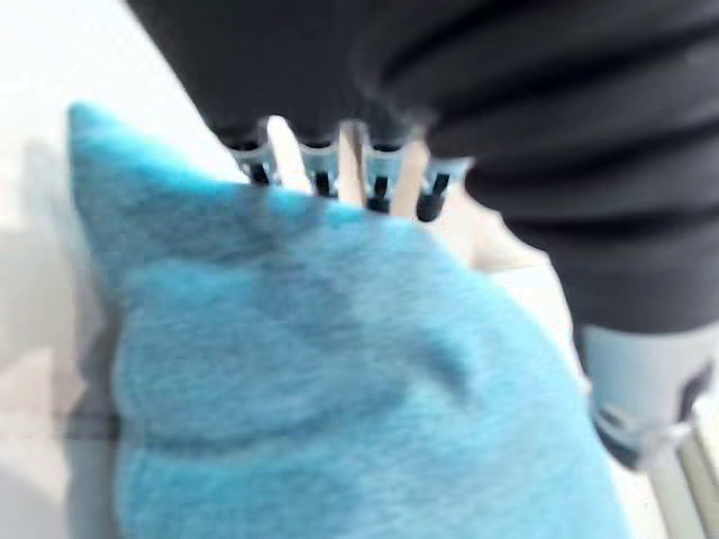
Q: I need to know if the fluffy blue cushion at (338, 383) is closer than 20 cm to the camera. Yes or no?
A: yes
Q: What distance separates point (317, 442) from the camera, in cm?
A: 7.5 cm
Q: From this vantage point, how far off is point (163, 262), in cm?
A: 10.5 cm
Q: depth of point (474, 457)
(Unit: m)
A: 0.085 m
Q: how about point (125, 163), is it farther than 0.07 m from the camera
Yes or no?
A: yes
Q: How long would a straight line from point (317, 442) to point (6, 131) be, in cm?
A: 16.1 cm
